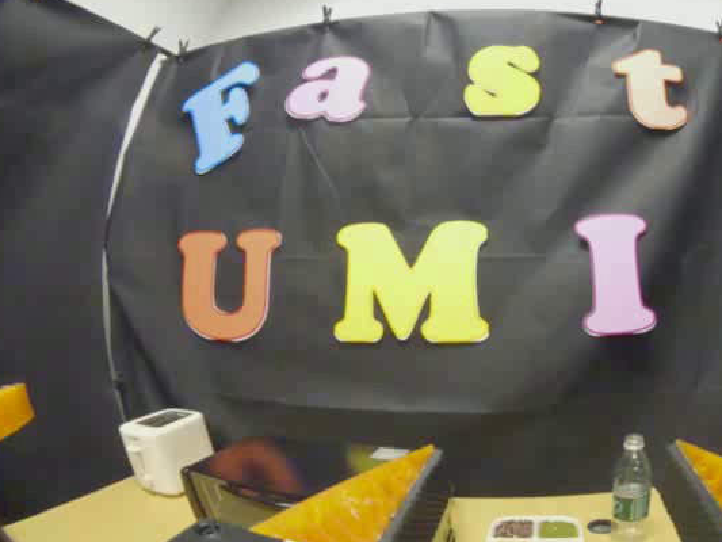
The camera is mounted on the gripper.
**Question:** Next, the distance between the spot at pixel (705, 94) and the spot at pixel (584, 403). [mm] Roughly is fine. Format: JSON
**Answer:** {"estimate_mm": 1001}

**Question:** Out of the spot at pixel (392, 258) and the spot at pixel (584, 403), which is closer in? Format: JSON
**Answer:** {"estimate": "spot at pixel (584, 403)"}

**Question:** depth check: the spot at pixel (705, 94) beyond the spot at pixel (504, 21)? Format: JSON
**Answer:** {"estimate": false}

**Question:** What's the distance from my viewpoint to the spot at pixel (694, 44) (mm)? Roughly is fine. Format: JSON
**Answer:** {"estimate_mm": 863}

